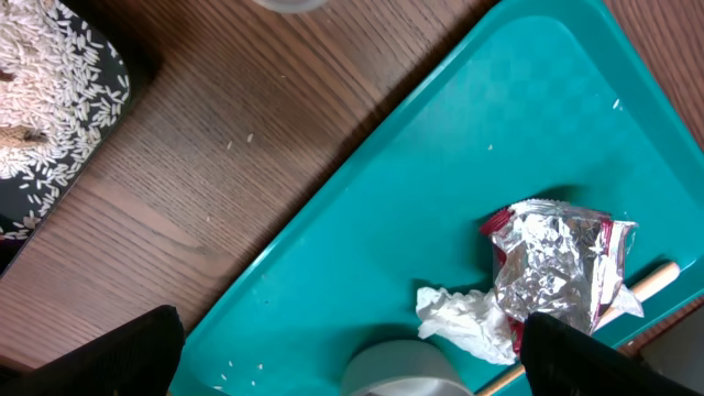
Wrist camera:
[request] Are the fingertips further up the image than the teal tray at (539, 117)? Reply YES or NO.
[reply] NO.
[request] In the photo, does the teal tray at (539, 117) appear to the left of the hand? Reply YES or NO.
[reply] NO
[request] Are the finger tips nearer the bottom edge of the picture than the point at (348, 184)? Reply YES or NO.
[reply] YES.
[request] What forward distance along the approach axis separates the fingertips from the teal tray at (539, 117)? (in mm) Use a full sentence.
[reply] Counting only the direction the gripper points, the teal tray at (539, 117) is ahead of the jaw tips by 158 mm.
